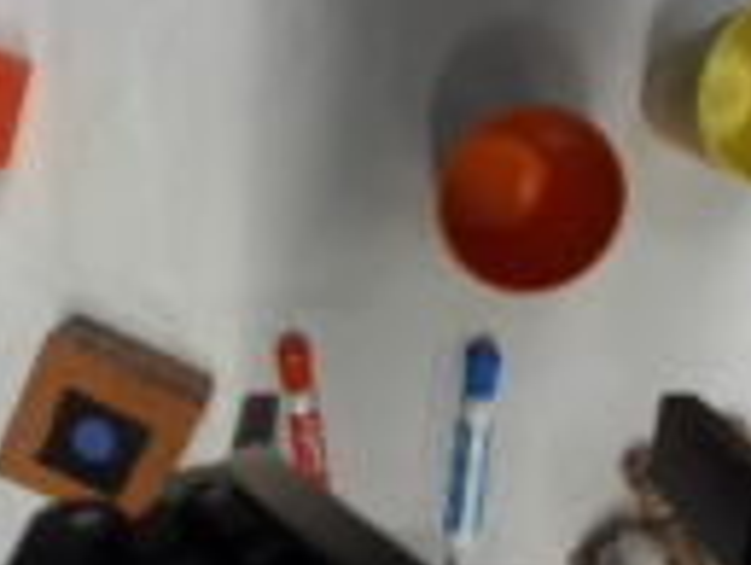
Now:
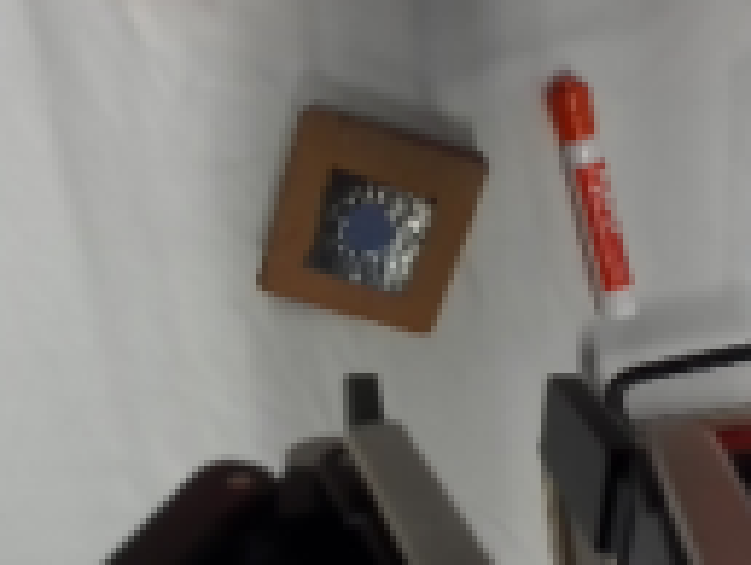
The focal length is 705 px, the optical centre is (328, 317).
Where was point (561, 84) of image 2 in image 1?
[289, 343]
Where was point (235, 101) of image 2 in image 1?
[10, 300]
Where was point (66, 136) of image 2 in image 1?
out of view
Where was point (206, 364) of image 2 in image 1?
out of view
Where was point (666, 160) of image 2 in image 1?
[374, 416]
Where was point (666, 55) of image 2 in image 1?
[380, 335]
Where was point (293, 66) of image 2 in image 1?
[65, 282]
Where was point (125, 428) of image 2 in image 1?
out of view
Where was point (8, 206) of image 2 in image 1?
out of view
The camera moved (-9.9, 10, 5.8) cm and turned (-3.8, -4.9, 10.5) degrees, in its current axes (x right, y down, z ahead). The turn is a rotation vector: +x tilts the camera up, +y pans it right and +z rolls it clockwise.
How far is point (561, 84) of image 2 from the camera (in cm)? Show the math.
In image 1: (289, 343)
Lens distortion: small
Without the rotation = (289, 343) rotated by (3.8, 4.9, -10.5) degrees = (350, 298)
Parallax in y = 298 - 84 = 214 px
Pixels from centre = 298 - 317 = -19 px
Depth = (focal length * move down - pixels from centre * move ahead) / parallax = (705 * 10 - (-19) * 5.8) / 214 = (7050 - (-110.2)) / 214 = 7160.2 / 214 = 33.5 cm
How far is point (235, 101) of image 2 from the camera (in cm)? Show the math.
In image 1: (10, 300)
Lens distortion: small
Without the rotation = (10, 300) rotated by (3.8, 4.9, -10.5) degrees = (77, 306)
Parallax in y = 306 - 101 = 205 px
Pixels from centre = 306 - 317 = -11 px
Depth = (focal length * move down - pixels from centre * move ahead) / parallax = (705 * 10 - (-11) * 5.8) / 205 = (7050 - (-63.8)) / 205 = 7113.8 / 205 = 34.7 cm
